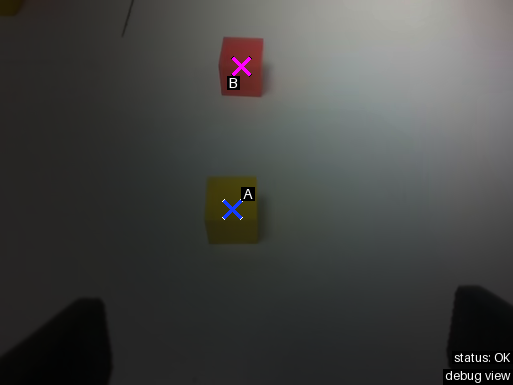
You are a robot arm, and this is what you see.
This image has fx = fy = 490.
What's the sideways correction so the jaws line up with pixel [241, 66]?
Left: 0.7 cm.
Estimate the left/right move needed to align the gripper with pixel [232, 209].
Left: 1.5 cm.
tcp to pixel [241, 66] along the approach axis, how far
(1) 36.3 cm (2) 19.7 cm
1
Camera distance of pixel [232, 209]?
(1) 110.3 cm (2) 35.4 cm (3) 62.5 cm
2
